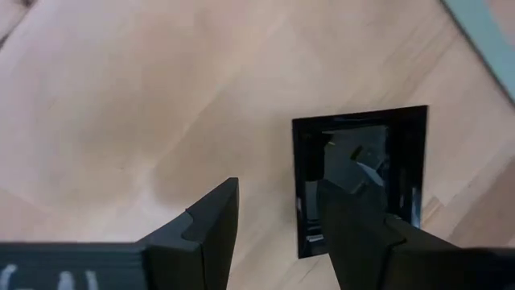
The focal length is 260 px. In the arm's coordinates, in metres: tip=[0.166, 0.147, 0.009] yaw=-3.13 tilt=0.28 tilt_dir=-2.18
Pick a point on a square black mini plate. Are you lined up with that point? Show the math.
Square black mini plate: pixel (358, 149)
Where the gripper would land: (276, 184)
Error right in the image ≈ 0.038 m
Error up in the image ≈ 0.017 m
Image right, in the arm's axes = (cos(yaw), sin(yaw)) = (cos(-3.13), sin(-3.13)) = (-1.000, -0.012)
Image up, in the arm's axes = (-sin(yaw), cos(yaw)) = (0.012, -1.000)
Move = error right * image right + error up * image up = 0.038 * (-1.000, -0.012) + 0.017 * (0.012, -1.000) = (-0.038, -0.017) m
New position = tip + move = (0.166, 0.147) + (-0.038, -0.017) = (0.128, 0.130) m
Distance to move = sqrt((-0.038)^2 + (-0.017)^2) = 0.042 m
Lined up (within 0.02 m)? 0.042 >= 0.02, so no
